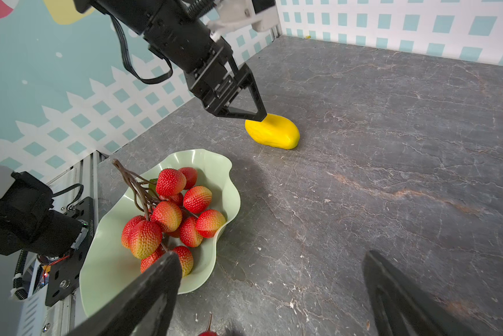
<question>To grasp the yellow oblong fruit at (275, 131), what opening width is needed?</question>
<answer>52 mm</answer>
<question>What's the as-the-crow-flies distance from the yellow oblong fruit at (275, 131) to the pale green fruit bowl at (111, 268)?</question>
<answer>That's roughly 296 mm.</answer>
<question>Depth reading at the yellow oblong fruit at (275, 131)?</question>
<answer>It's about 335 mm away.</answer>
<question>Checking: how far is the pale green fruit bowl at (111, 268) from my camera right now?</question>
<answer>Somewhere near 264 mm.</answer>
